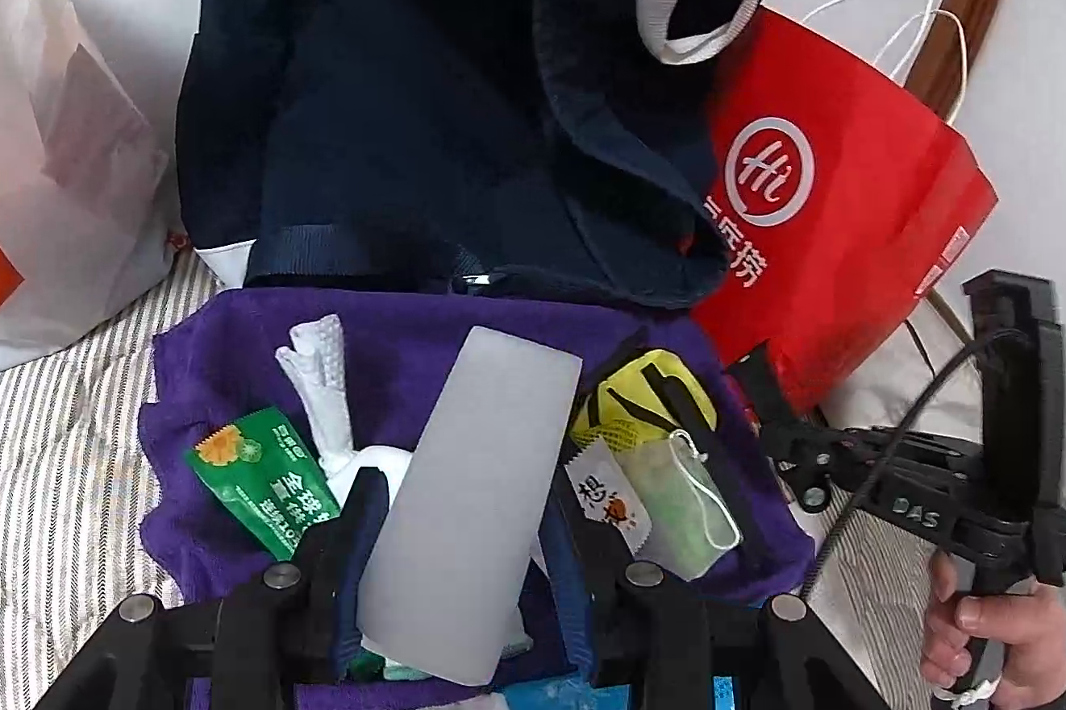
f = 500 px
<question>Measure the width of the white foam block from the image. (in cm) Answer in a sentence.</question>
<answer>The physical width of the white foam block comes out to 3.2 centimetres.</answer>
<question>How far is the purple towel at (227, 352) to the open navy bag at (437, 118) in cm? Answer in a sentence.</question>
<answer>The straight-line distance between the purple towel and the open navy bag is 19.3 centimetres.</answer>
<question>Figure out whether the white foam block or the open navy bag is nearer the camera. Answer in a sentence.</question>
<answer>From the camera's viewpoint, the closer of the open navy bag and the white foam block is the white foam block.</answer>
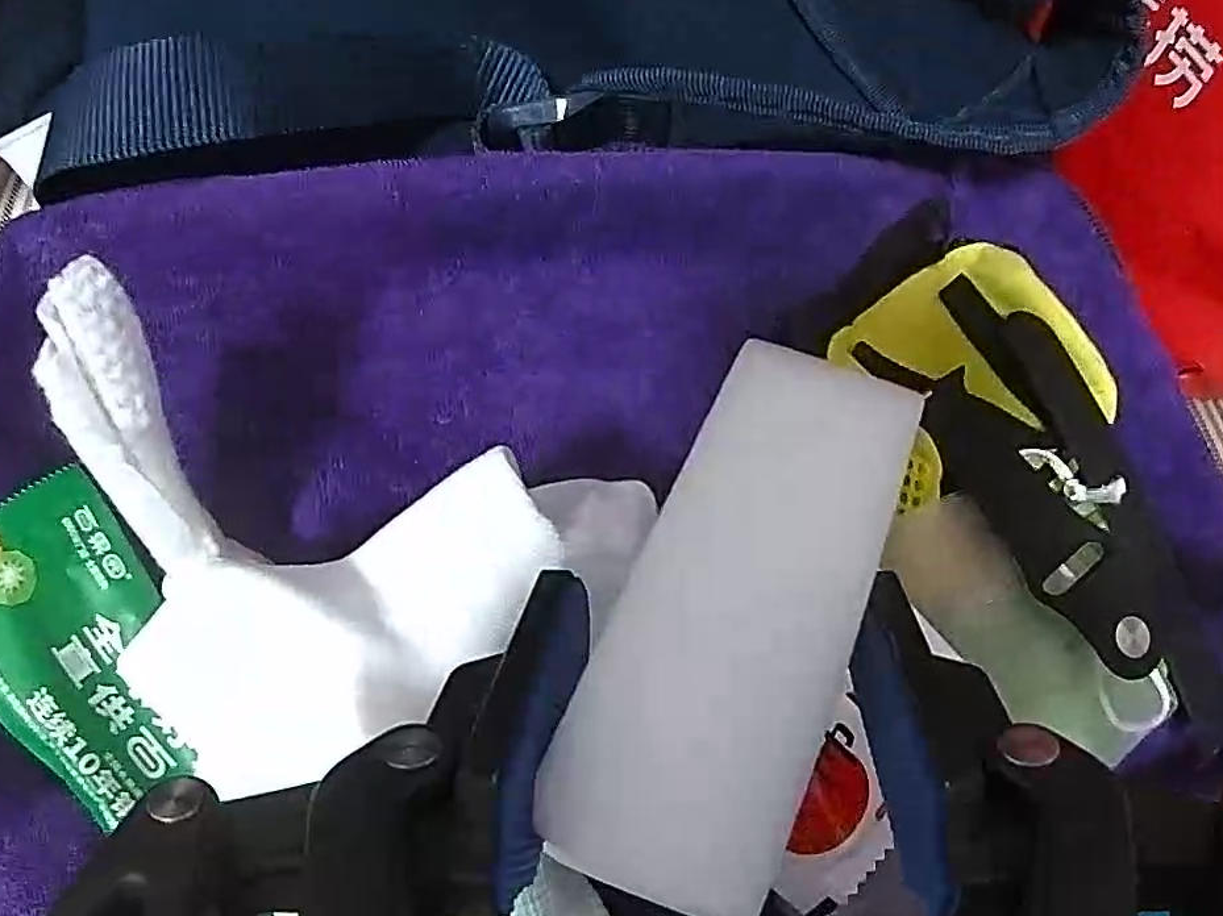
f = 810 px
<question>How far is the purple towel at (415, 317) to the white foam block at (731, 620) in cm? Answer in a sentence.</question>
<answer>The straight-line distance between the purple towel and the white foam block is 13.1 centimetres.</answer>
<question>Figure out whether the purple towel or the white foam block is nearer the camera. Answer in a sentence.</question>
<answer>From the camera's viewpoint, the closer of the white foam block and the purple towel is the white foam block.</answer>
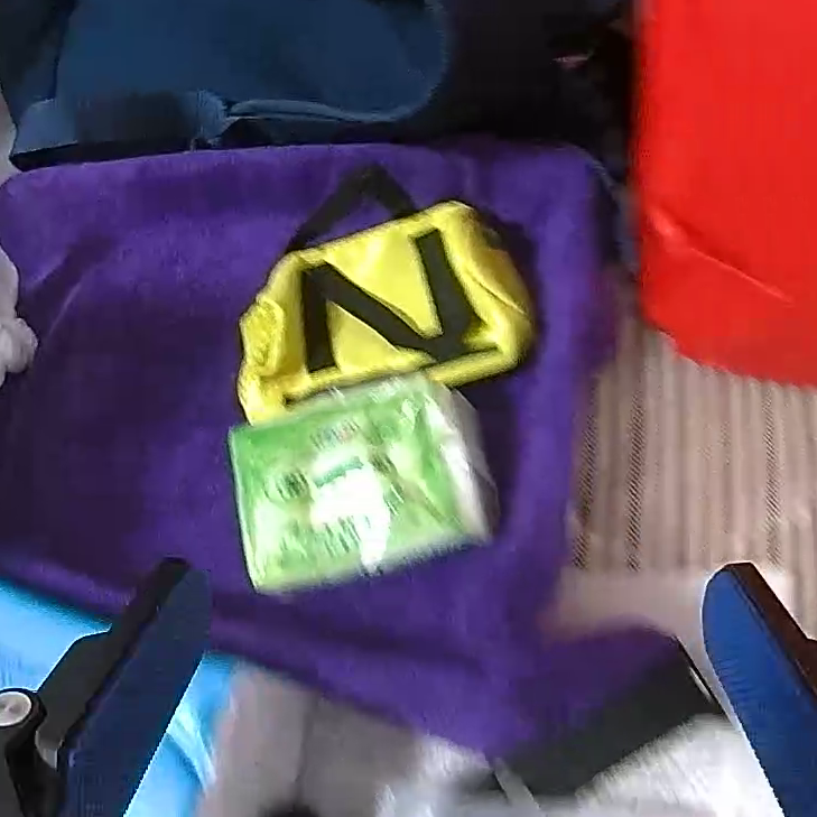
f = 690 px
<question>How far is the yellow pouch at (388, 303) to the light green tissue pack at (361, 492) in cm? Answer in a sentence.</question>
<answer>The straight-line distance between the yellow pouch and the light green tissue pack is 8.0 centimetres.</answer>
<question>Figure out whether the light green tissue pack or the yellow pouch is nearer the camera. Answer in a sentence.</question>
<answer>From the camera's viewpoint, the closer of the yellow pouch and the light green tissue pack is the light green tissue pack.</answer>
